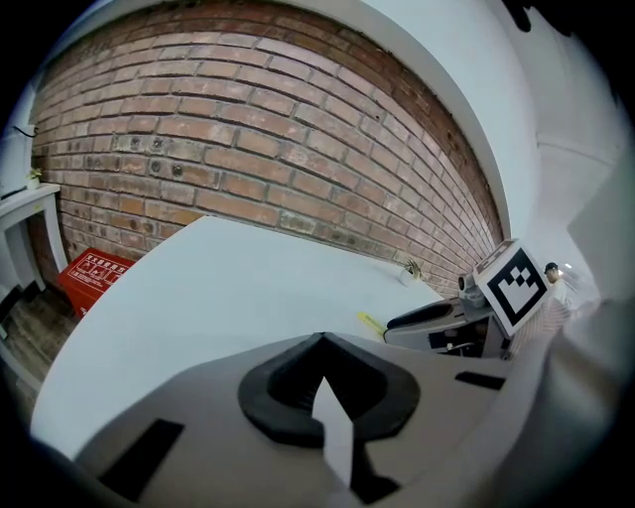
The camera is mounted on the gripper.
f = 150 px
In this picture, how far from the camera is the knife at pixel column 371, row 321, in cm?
22.3
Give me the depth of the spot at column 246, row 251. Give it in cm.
27.0
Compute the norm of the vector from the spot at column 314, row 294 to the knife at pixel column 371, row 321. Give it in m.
0.104
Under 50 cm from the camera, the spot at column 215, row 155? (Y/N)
Y
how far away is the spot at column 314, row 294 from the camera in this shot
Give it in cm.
23.8
